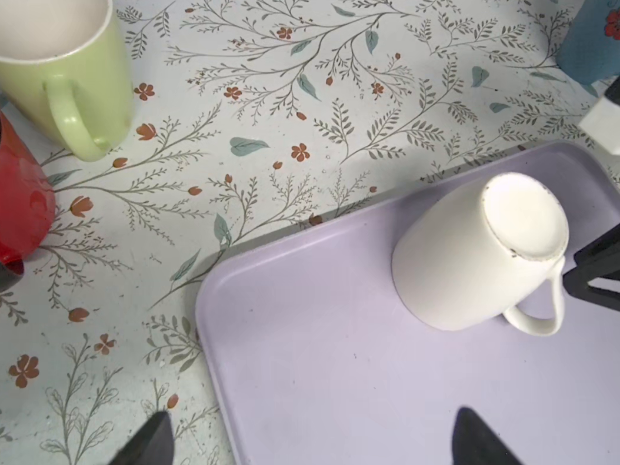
### To carry something from the beige mug located at (35,13) over to the glossy white ceramic mug located at (482,248), which direction in the camera image does the arm travel, right or left?
Right.

### Which side of the glossy white ceramic mug located at (482,248) do I nudge, right or left, so it ends up closer to the middle of the image?
Right.

### Which half of the picture (right or left) would you mask so that the beige mug located at (35,13) stays visible?
Right.

